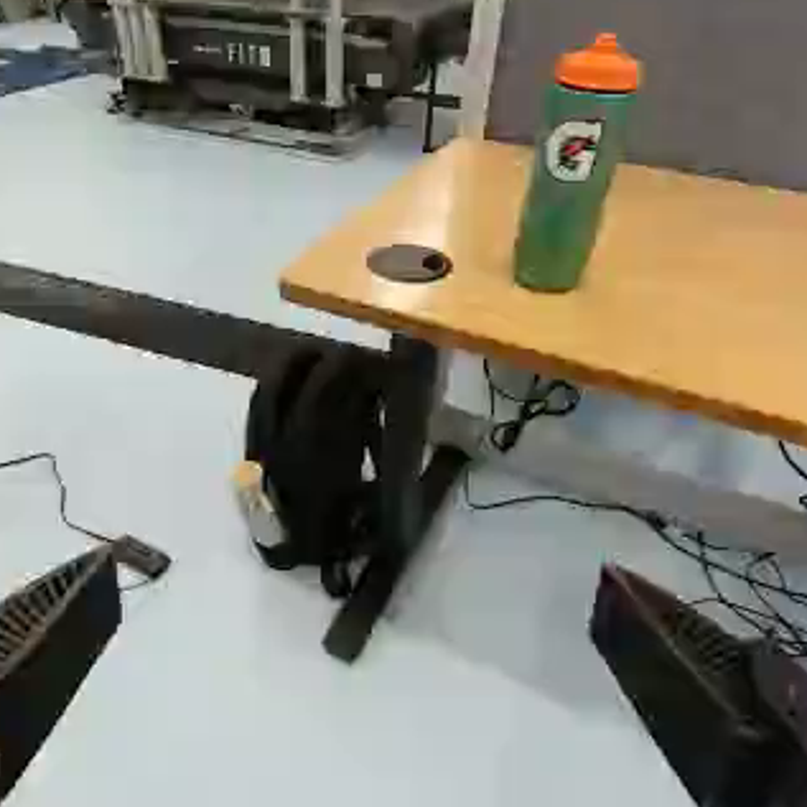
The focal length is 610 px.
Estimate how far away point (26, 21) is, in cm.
584.0
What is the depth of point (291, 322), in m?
1.921
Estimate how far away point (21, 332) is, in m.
1.836
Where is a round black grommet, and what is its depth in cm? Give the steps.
Pixel: (408, 263)
Edge pixels: (367, 264), (451, 264)
Size in the image = 451 - 367 = 84 px
True size ≈ 9.3 cm
Depth = focal length · true size / size in the image = 610 · 9.3 / 84 = 67.5 cm
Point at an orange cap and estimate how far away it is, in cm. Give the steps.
Pixel: (599, 67)
Edge pixels: (558, 62), (637, 62)
Size in the image = 637 - 558 = 79 px
True size ≈ 6.4 cm
Depth = focal length · true size / size in the image = 610 · 6.4 / 79 = 49.4 cm
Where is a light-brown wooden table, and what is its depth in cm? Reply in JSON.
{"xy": [790, 286], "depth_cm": 65.4}
